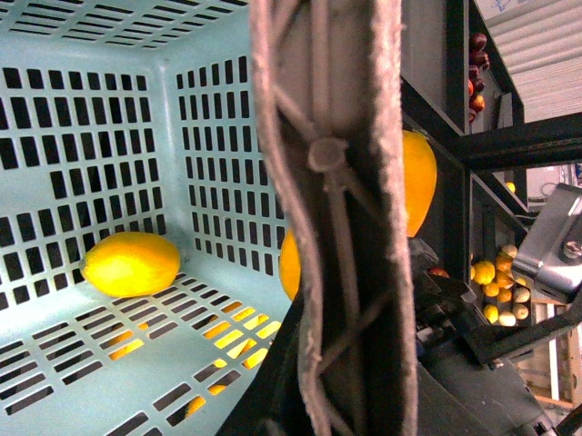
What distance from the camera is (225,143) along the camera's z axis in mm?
290

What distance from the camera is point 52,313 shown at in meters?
0.283

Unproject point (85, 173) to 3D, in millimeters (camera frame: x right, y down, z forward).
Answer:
(-162, -39, 285)

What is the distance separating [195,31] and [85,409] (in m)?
0.259

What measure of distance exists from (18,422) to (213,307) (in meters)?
0.142

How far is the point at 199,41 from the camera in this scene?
275 millimetres

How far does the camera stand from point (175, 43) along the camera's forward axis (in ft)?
0.941

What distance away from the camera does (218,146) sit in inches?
11.64

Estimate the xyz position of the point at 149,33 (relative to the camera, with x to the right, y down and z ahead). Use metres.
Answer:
(-0.100, -0.135, 0.255)

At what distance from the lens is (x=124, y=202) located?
312mm

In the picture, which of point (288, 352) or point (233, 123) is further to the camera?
point (233, 123)

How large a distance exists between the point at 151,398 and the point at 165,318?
79 mm

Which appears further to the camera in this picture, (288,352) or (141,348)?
(141,348)

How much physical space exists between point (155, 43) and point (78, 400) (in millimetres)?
256

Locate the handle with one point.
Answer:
(336, 228)

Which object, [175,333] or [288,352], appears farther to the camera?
[175,333]

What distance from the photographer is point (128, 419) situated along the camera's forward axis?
0.674ft

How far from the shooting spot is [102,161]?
11.47 inches
